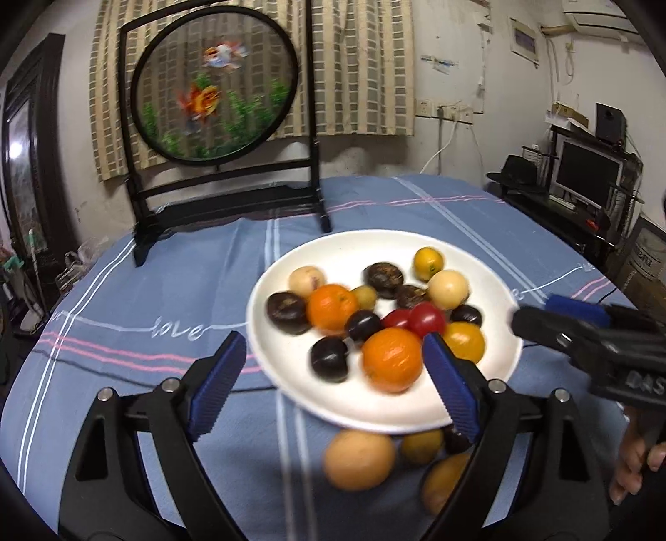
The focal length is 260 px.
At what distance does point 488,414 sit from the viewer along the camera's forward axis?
0.059 m

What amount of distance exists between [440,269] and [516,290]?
4.24 inches

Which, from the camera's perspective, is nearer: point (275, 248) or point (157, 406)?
point (157, 406)

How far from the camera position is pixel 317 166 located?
1.380 ft

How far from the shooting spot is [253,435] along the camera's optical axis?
0.146 metres

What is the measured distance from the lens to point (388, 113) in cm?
87.1

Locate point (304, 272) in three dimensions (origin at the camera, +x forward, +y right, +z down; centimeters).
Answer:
(25.2, -2.8, 0.8)

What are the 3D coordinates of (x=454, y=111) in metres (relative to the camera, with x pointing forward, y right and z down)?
(0.976, 0.590, -0.737)

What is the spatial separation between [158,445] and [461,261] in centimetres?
31.4

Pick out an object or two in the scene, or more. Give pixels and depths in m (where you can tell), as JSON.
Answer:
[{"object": "white plate", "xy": [374, 249], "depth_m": 0.321}, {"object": "black stand", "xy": [217, 87], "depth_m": 0.310}, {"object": "monitor", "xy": [587, 170]}]

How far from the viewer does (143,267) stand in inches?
12.91

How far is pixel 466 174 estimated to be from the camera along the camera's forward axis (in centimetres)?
114.3

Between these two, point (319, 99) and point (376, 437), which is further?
point (319, 99)

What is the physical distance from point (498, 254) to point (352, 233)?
0.709ft

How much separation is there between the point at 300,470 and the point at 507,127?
5.215 feet

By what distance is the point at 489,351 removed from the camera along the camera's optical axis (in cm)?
18.7

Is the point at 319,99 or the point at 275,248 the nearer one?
the point at 275,248

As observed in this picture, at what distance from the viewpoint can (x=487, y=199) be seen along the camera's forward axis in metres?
0.498
